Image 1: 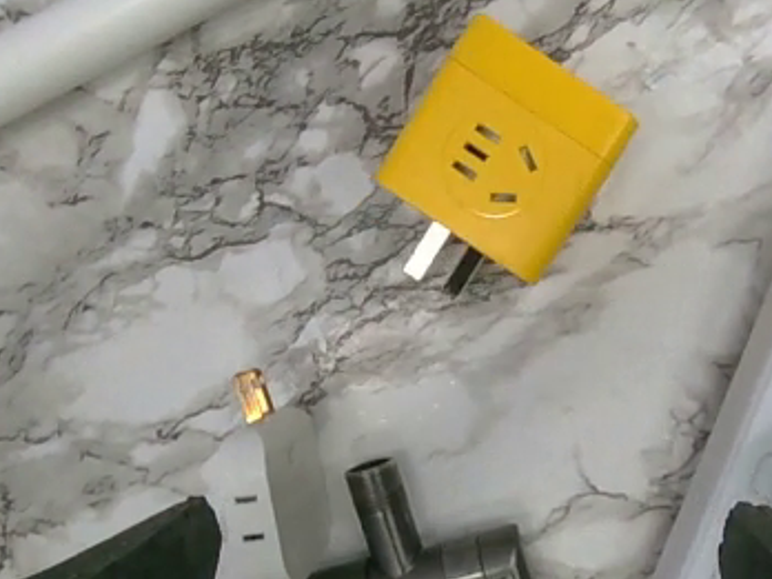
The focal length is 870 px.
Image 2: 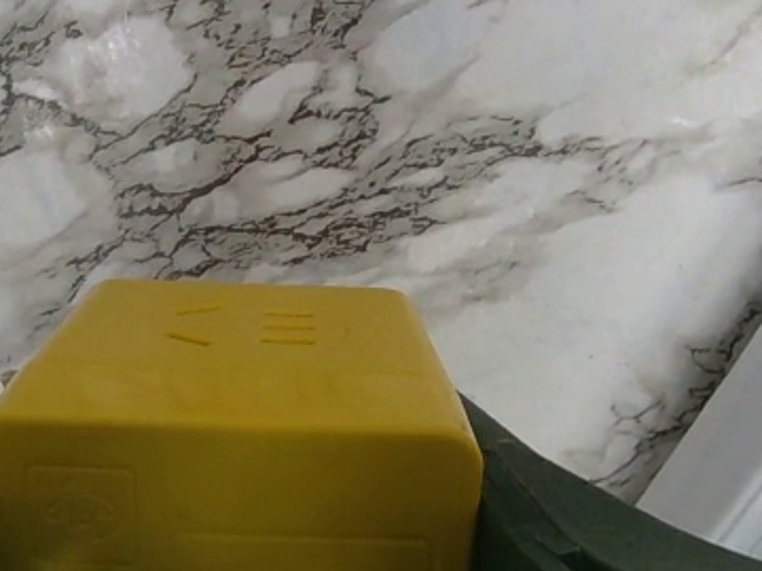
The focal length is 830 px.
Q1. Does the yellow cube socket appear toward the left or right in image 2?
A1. left

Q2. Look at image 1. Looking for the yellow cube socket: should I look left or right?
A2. right

